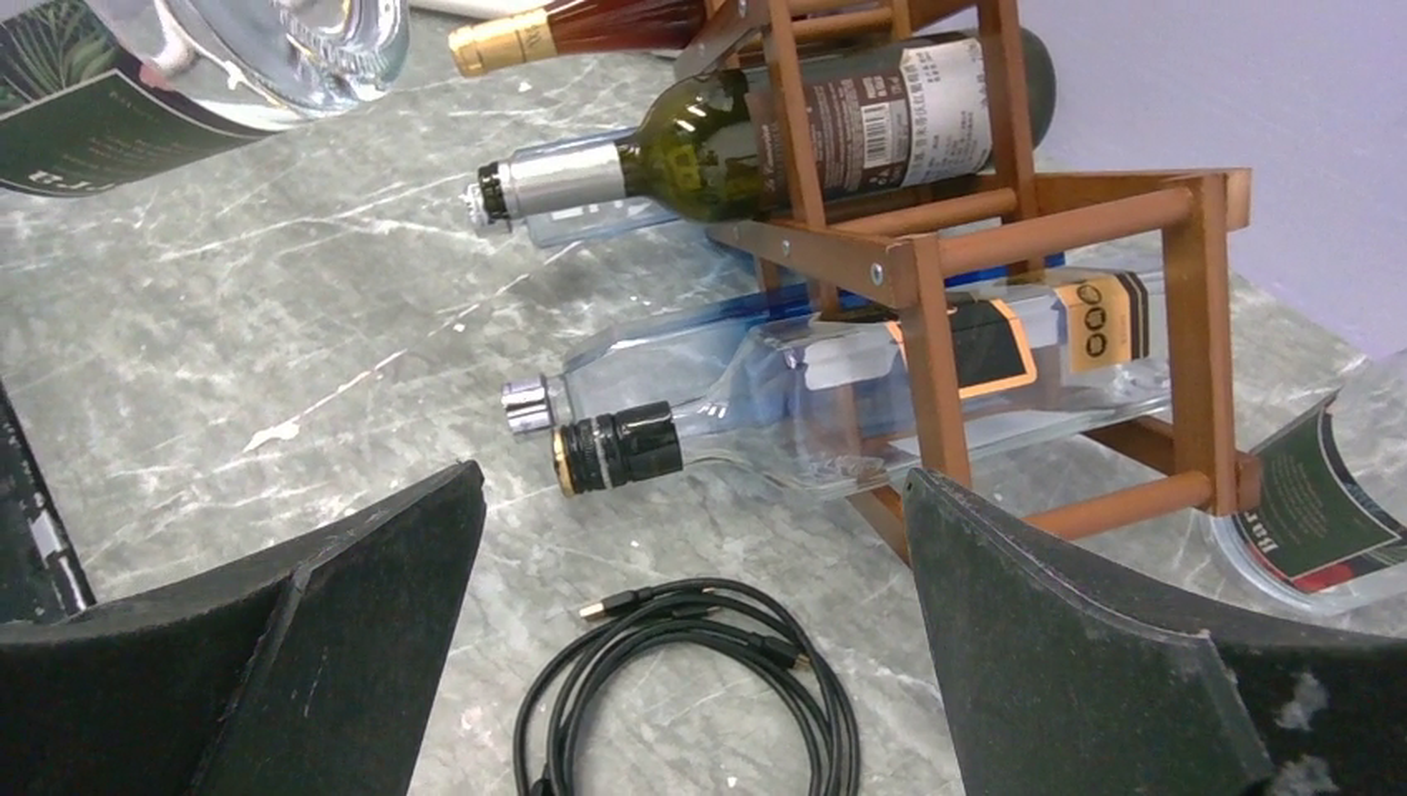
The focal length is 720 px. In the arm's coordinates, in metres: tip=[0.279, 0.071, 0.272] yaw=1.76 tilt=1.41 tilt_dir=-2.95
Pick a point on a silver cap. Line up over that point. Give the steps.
Silver cap: at (525, 393)
Going straight down, the gripper lands at: (708, 692)
Offset right in the image ≈ -0.094 m
Offset up in the image ≈ 0.130 m
Image right, in the arm's axes = (cos(yaw), sin(yaw)) = (cos(1.76), sin(1.76)) = (-0.188, 0.982)
Image up, in the arm's axes = (-sin(yaw), cos(yaw)) = (-0.982, -0.188)
Move = offset right × image right + offset up × image up = -0.094 × (-0.188, 0.982) + 0.130 × (-0.982, -0.188) = (-0.110, -0.117) m
Target = tip + move = (0.279, 0.071) + (-0.110, -0.117) = (0.169, -0.046) m
Length of the move = √((-0.110)² + (-0.117)²) = 0.161 m
Already lined up (within 0.02 m)? 0.161 ≥ 0.02, so no
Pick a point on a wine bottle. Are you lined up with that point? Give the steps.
Wine bottle: at (896, 95)
Going straight down, the gripper lands at: (708, 692)
Offset right in the image ≈ 0.091 m
Offset up in the image ≈ 0.242 m
Image right, in the arm's axes = (cos(yaw), sin(yaw)) = (cos(1.76), sin(1.76)) = (-0.188, 0.982)
Image up, in the arm's axes = (-sin(yaw), cos(yaw)) = (-0.982, -0.188)
Move = offset right × image right + offset up × image up = 0.091 × (-0.188, 0.982) + 0.242 × (-0.982, -0.188) = (-0.255, 0.044) m
Target = tip + move = (0.279, 0.071) + (-0.255, 0.044) = (0.024, 0.115) m
Length of the move = √((-0.255)² + 0.044²) = 0.259 m
Lined up (within 0.02 m)? 0.259 ≥ 0.02, so no
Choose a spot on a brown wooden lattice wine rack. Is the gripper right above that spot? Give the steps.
Brown wooden lattice wine rack: at (861, 244)
Going straight down, the gripper lands at: (708, 692)
Offset right in the image ≈ 0.054 m
Offset up in the image ≈ 0.108 m
Image right, in the arm's axes = (cos(yaw), sin(yaw)) = (cos(1.76), sin(1.76)) = (-0.188, 0.982)
Image up, in the arm's axes = (-sin(yaw), cos(yaw)) = (-0.982, -0.188)
Move = offset right × image right + offset up × image up = 0.054 × (-0.188, 0.982) + 0.108 × (-0.982, -0.188) = (-0.116, 0.033) m
Target = tip + move = (0.279, 0.071) + (-0.116, 0.033) = (0.163, 0.104) m
Length of the move = √((-0.116)² + 0.033²) = 0.121 m
Lined up (within 0.02 m)? 0.121 ≥ 0.02, so no
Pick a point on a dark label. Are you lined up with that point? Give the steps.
Dark label: at (1321, 534)
Going straight down, the gripper lands at: (708, 692)
Offset right in the image ≈ 0.291 m
Offset up in the image ≈ 0.057 m
Image right, in the arm's axes = (cos(yaw), sin(yaw)) = (cos(1.76), sin(1.76)) = (-0.188, 0.982)
Image up, in the arm's axes = (-sin(yaw), cos(yaw)) = (-0.982, -0.188)
Move = offset right × image right + offset up × image up = 0.291 × (-0.188, 0.982) + 0.057 × (-0.982, -0.188) = (-0.111, 0.275) m
Target = tip + move = (0.279, 0.071) + (-0.111, 0.275) = (0.168, 0.346) m
Length of the move = √((-0.111)² + 0.275²) = 0.297 m
Lined up (within 0.02 m)? 0.297 ≥ 0.02, so no
